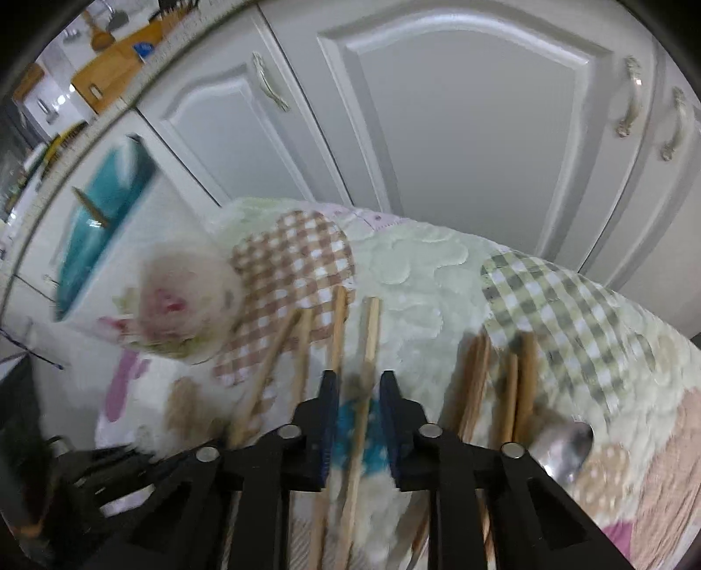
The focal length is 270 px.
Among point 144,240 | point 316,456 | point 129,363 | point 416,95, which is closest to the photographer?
point 316,456

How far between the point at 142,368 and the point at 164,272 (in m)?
0.157

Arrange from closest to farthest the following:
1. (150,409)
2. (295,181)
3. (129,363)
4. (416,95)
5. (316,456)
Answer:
(316,456)
(150,409)
(129,363)
(416,95)
(295,181)

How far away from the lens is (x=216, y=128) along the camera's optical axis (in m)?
0.384

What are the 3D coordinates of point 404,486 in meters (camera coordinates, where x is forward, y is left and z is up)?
(0.068, -0.015, -0.052)

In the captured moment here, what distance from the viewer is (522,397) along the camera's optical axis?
107 mm

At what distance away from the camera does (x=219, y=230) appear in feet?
0.801

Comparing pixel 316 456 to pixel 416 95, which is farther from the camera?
pixel 416 95

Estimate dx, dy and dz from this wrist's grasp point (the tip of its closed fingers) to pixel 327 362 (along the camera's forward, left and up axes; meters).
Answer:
(0.020, 0.015, 0.008)

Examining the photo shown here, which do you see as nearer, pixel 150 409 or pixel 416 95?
pixel 150 409

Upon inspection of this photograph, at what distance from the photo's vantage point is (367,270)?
16.6 cm

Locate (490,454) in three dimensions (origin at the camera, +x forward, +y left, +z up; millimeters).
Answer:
(67, -42, -44)

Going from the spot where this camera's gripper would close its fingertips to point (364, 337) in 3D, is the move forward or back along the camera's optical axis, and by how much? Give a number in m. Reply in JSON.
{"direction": "forward", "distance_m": 0.020}

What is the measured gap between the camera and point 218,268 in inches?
6.46

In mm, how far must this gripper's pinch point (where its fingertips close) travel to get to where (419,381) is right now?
32

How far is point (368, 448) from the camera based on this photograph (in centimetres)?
12.3

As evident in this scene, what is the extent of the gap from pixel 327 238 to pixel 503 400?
0.152 metres

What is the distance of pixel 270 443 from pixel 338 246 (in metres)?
0.139

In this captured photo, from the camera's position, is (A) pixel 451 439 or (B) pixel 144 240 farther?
(B) pixel 144 240

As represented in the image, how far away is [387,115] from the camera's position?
0.280 metres

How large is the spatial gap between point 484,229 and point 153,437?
512 millimetres

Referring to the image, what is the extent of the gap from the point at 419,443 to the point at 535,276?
118 millimetres

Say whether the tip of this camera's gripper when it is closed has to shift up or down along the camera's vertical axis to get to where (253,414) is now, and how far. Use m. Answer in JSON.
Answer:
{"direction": "down", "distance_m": 0.026}

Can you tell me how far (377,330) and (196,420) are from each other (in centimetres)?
14.3

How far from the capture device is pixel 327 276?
174 millimetres

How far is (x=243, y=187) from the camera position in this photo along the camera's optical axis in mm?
559

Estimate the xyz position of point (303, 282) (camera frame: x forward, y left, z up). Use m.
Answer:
(0.178, 0.033, 0.020)
